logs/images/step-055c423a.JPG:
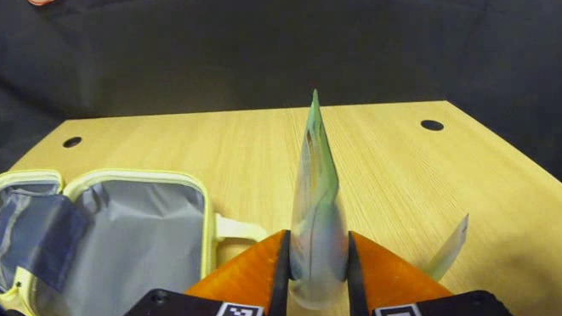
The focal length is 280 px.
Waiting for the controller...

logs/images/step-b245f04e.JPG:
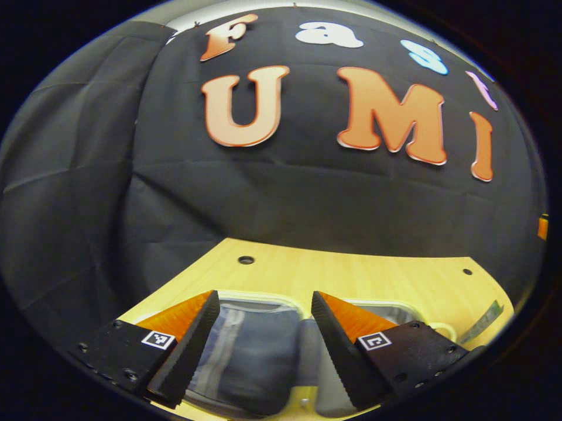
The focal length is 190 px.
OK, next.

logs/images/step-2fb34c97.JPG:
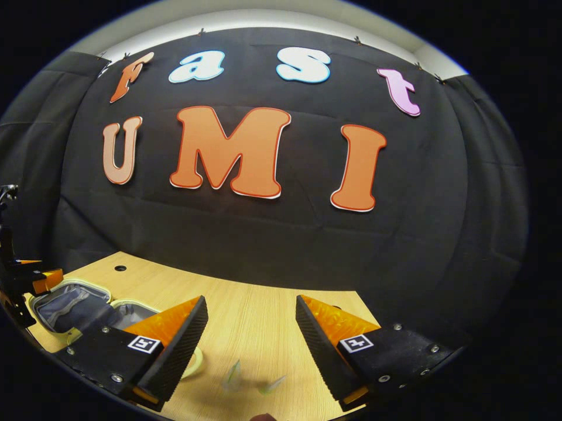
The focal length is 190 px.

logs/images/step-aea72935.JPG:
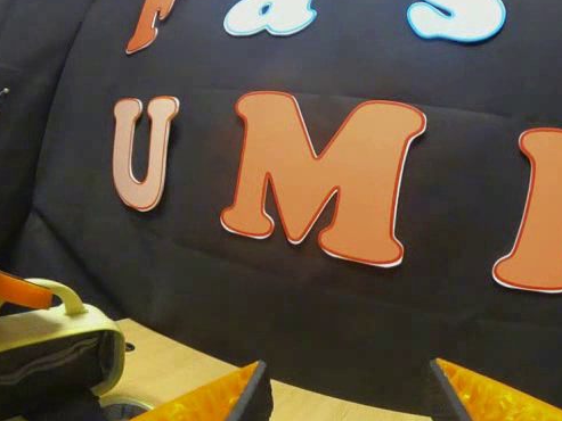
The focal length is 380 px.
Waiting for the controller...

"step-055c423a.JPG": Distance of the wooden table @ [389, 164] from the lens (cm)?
45.2 cm.
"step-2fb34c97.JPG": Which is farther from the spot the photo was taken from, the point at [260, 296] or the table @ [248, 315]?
The point at [260, 296].
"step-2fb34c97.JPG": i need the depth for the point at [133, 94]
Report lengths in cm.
44.3 cm.
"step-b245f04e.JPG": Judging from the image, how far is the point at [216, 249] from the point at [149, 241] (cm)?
32.5 cm.
